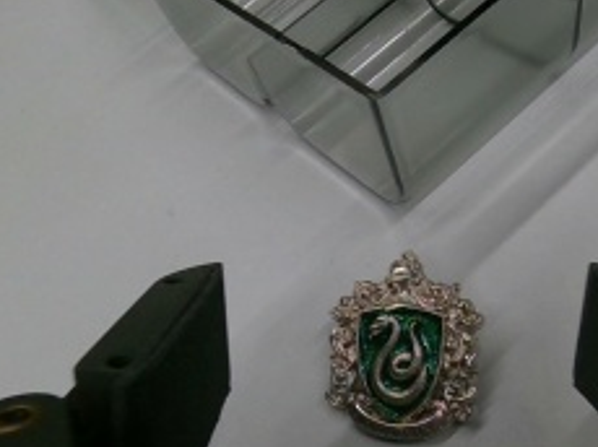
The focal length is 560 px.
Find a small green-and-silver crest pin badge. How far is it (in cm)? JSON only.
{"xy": [404, 372], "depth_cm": 12.0}
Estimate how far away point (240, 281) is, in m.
0.153
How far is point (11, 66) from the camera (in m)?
0.236
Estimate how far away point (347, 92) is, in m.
0.114
